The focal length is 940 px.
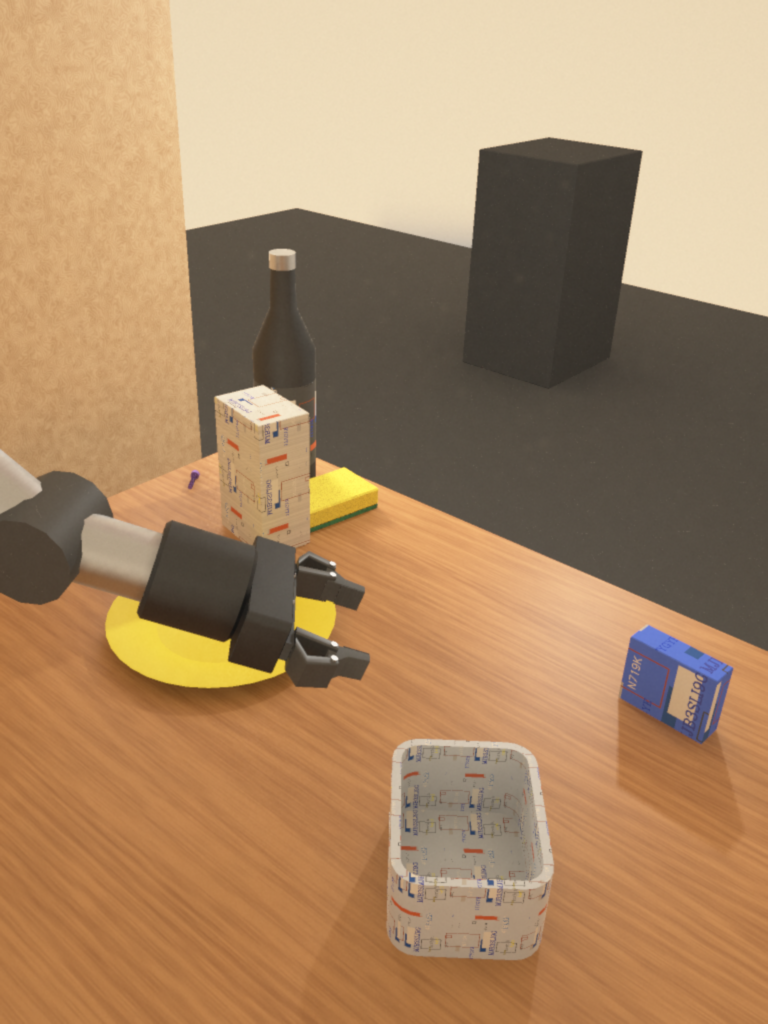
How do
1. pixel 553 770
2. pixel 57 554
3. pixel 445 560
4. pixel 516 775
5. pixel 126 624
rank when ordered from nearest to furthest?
pixel 57 554 < pixel 516 775 < pixel 553 770 < pixel 126 624 < pixel 445 560

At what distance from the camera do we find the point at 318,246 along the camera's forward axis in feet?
19.562

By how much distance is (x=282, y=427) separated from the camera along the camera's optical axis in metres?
0.999

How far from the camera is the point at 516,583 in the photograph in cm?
103.7

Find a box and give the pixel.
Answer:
(675, 683)

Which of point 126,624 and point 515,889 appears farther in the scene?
point 126,624

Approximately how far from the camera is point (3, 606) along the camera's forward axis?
3.177 ft

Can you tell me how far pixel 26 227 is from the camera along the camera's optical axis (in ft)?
3.714

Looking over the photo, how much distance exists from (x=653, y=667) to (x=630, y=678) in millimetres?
31

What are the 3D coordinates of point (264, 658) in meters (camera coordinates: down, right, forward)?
(0.096, -0.078, 0.611)

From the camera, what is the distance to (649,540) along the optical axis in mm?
2932

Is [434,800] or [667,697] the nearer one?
[434,800]

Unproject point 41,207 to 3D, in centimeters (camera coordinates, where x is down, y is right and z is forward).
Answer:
(-37.0, -41.6, 113.8)

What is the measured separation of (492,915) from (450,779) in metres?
0.129

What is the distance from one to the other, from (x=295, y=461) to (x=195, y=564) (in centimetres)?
43.2

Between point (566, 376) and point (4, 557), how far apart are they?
3.692 metres

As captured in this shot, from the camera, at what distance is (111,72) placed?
1.147 meters

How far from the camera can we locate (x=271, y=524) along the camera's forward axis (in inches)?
41.21
